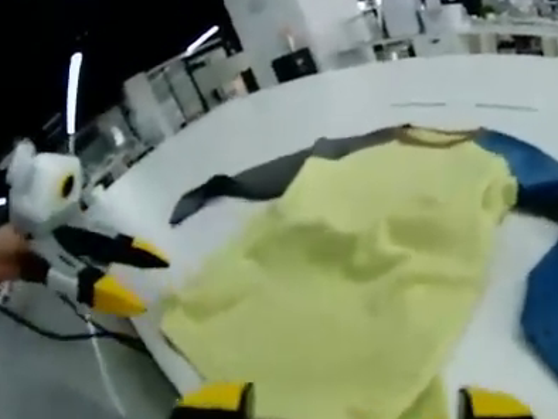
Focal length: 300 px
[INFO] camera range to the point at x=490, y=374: 11.7 centimeters
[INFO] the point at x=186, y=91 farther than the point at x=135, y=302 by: 572.5 centimeters
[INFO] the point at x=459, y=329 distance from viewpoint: 15.0 centimeters
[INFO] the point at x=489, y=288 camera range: 16.2 centimeters
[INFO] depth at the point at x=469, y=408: 6.3 centimeters
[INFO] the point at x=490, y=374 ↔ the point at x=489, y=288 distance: 6.6 centimeters
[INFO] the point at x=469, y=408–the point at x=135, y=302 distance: 24.6 centimeters
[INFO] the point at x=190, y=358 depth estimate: 23.8 centimeters
